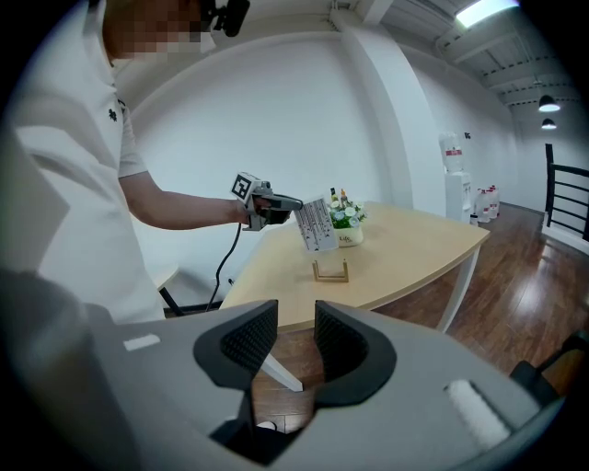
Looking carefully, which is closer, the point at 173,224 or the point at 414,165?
the point at 173,224

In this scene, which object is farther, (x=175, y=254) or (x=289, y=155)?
(x=175, y=254)

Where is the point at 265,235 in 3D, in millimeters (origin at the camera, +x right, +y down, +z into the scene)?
(-226, 17, 1046)

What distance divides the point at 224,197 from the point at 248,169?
1.032 feet

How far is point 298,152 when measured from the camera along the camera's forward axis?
3.401 ft

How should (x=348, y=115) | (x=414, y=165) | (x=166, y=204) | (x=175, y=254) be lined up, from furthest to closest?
(x=175, y=254) → (x=348, y=115) → (x=414, y=165) → (x=166, y=204)

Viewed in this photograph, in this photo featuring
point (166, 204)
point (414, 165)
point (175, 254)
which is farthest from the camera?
point (175, 254)

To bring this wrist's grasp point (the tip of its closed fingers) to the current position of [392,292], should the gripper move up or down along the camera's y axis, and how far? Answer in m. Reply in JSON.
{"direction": "down", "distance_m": 0.084}

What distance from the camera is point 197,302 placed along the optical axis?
4.774 feet

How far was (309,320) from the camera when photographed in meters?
0.28

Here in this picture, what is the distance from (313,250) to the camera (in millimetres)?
362

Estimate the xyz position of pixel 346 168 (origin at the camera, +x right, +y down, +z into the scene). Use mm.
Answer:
(438, -555, 1086)

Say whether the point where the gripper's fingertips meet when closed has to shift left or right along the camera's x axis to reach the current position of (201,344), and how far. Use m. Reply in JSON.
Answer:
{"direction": "left", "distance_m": 0.033}

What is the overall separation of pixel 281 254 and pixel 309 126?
105.2cm

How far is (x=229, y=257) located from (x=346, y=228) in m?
1.17

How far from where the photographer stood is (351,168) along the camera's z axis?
3.565 feet

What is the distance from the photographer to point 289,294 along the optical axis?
372 mm

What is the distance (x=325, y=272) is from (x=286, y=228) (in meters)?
0.69

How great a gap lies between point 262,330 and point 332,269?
0.37 m

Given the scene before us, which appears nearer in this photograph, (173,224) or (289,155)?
(173,224)

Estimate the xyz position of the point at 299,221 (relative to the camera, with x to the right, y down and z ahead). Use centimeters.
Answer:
(1.1, -3.2, 35.7)

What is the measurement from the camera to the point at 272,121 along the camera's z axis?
37.55 inches

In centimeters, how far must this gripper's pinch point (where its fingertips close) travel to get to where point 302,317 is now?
22.7

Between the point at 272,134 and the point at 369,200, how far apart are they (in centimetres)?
101.0

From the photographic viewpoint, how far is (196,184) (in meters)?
1.06

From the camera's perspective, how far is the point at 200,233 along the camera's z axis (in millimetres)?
1197

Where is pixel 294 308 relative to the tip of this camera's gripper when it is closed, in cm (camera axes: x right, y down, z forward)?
(0.4, 13.2, 21.2)
